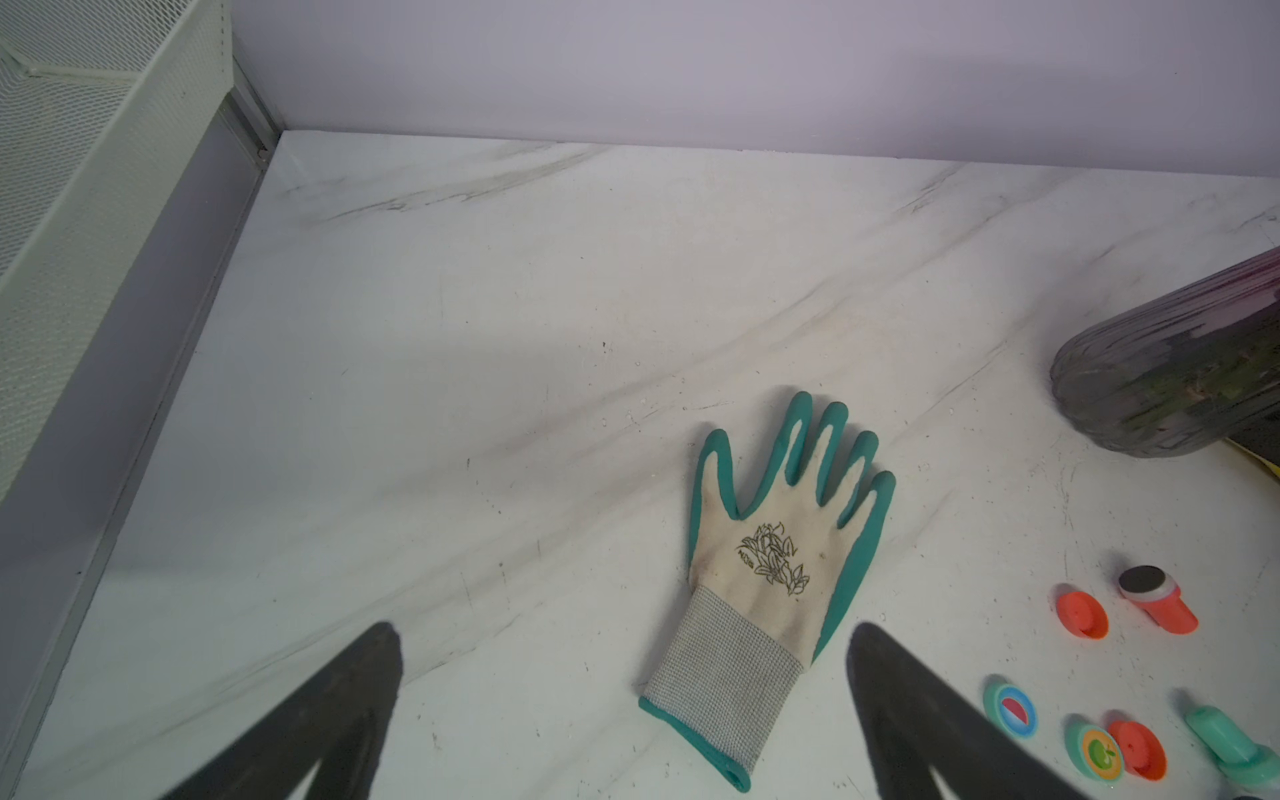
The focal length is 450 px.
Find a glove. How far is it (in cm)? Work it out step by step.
Pixel: (780, 559)
Edge pixels: (689, 567), (845, 613)
Span in pixels = √((845 - 689)² + (613 - 567)²) = 163 px
True span ≈ 9.8 cm
Depth = focal length × true span / span in pixels = 450 × 9.8 / 163 = 27.1 cm
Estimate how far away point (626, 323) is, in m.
0.362
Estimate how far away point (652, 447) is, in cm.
32.0
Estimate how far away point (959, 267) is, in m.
0.418
